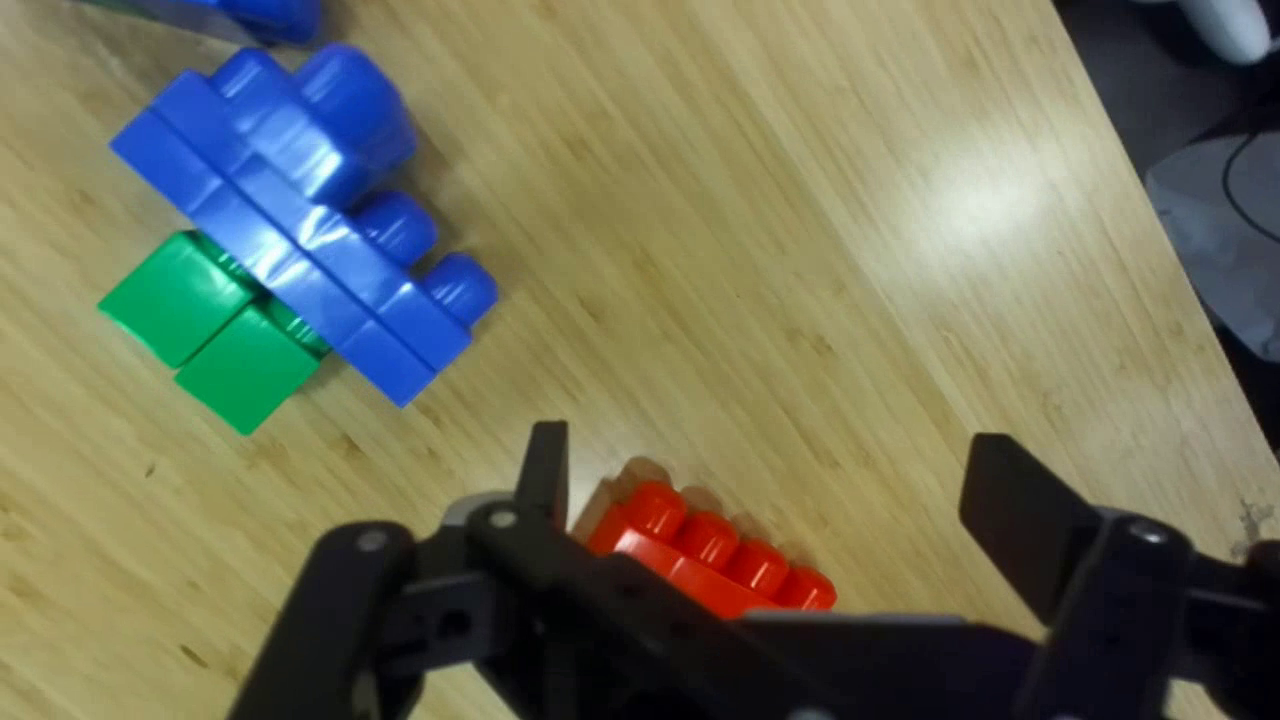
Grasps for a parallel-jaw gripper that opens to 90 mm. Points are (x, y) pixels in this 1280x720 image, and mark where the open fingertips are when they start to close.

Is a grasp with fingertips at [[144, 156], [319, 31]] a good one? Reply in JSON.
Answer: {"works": false, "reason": "off_balance"}

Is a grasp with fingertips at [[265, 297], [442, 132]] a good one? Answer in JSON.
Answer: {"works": true}

